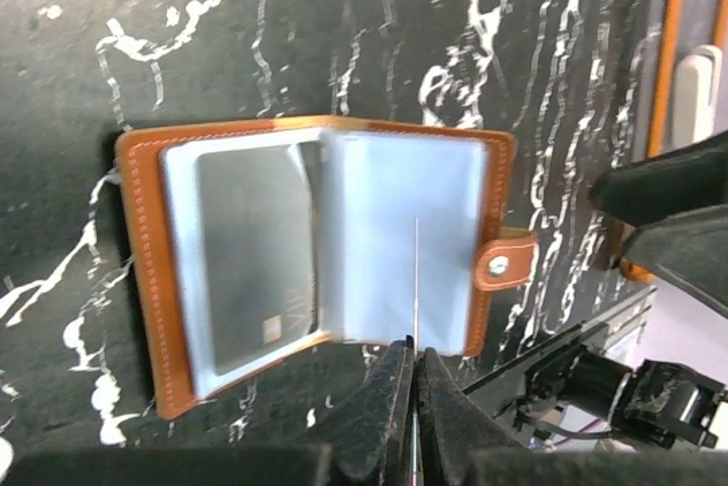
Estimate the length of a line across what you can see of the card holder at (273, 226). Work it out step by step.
Physical size ≈ 13.7 cm
Edge pixels: (137, 277), (501, 217)
Size in pixels = √((501 - 137)² + (277 - 217)²) = 369 px
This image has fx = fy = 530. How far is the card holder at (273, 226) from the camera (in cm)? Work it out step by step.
Distance from the camera = focal length · physical size / size in pixels = 530 · 13.7 / 369 = 19.7 cm
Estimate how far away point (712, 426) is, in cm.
46.1
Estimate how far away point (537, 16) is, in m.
0.313
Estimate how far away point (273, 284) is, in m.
0.210
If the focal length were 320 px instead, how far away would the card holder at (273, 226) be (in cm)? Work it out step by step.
Distance from the camera = focal length · physical size / size in pixels = 320 · 13.7 / 369 = 11.9 cm
